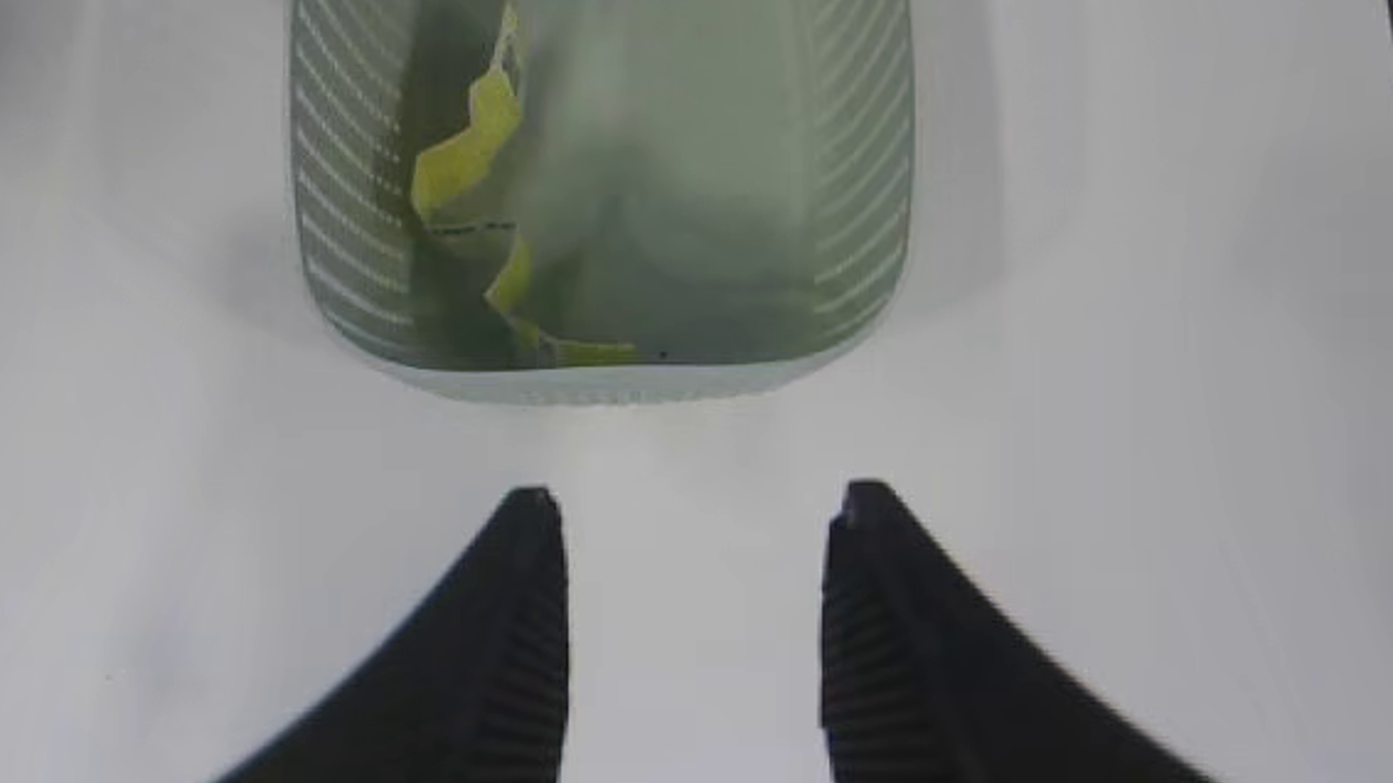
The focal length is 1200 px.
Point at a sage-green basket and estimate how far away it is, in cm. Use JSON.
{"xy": [860, 92], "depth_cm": 35.0}
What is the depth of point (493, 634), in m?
0.088
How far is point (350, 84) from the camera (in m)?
0.337
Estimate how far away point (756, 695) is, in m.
0.339
